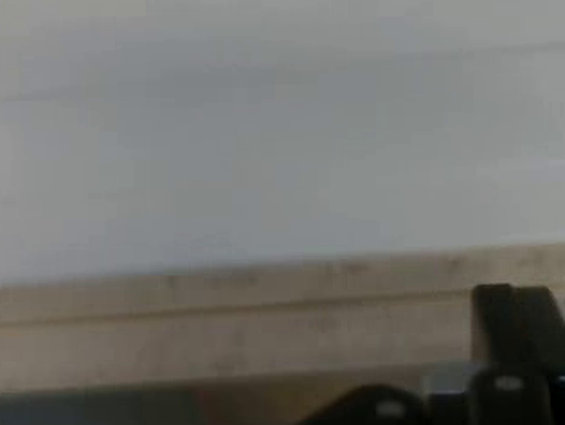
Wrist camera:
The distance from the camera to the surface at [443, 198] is 24 cm.
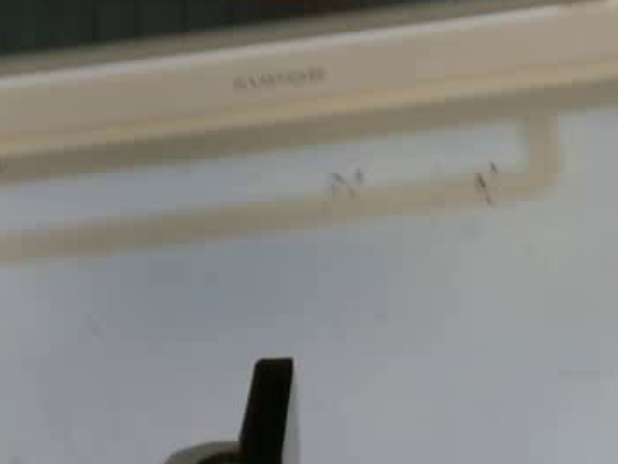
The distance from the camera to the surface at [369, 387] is 45 cm.
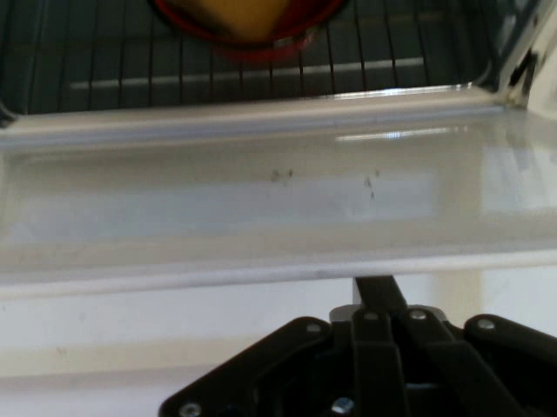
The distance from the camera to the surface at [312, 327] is 13 cm.
